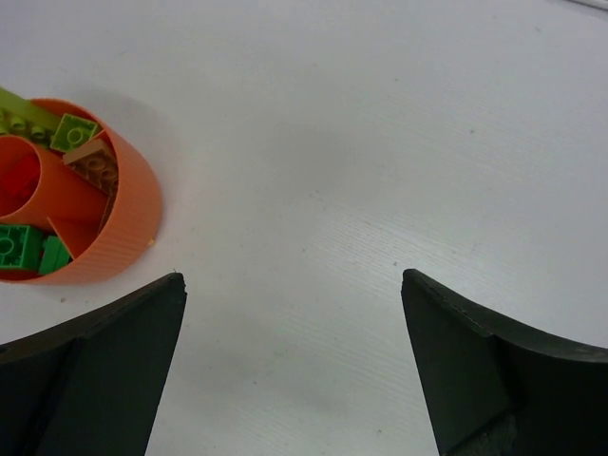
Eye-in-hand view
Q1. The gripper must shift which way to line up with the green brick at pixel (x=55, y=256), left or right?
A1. Left.

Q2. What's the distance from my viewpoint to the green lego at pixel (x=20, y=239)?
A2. 29.6 centimeters.

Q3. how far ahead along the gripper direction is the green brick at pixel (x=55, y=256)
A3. 10.1 centimeters.

